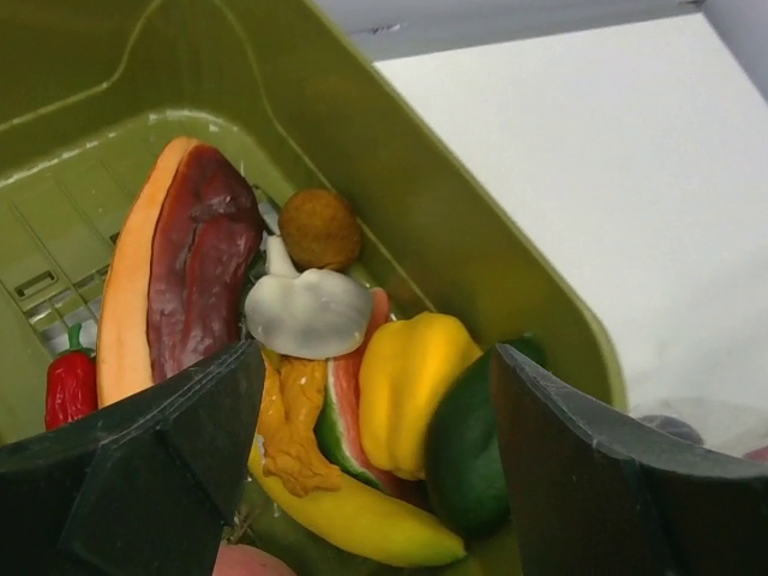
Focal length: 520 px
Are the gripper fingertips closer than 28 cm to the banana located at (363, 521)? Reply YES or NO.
YES
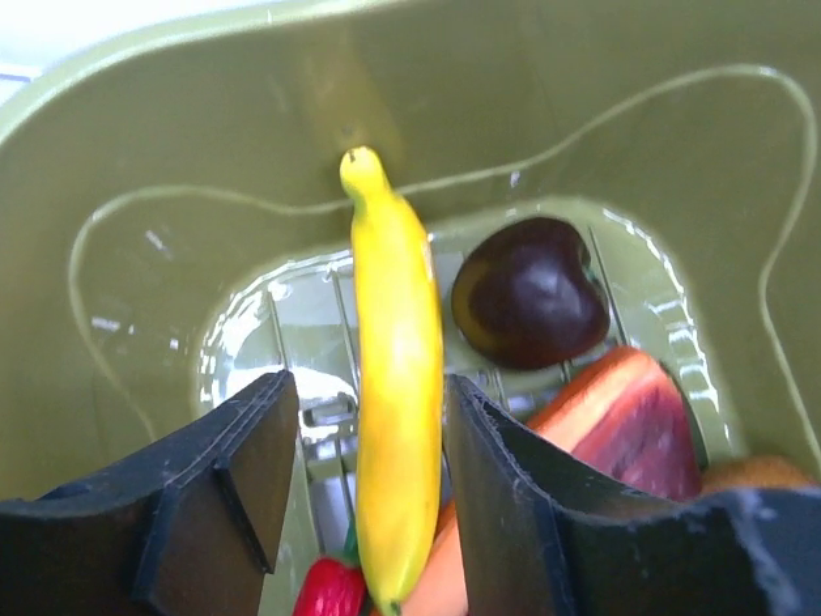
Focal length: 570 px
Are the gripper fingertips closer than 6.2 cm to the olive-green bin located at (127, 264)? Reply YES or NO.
NO
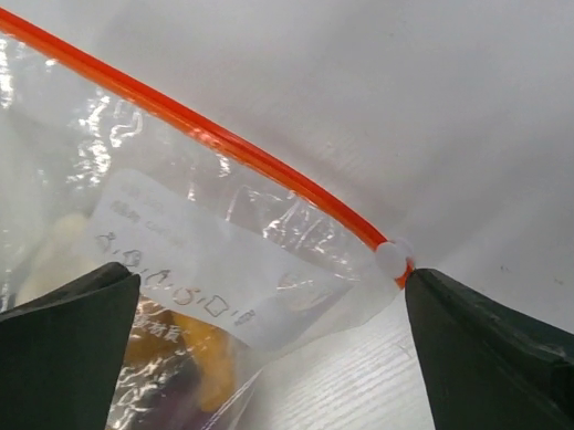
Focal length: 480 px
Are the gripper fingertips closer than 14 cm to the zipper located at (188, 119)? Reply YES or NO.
YES
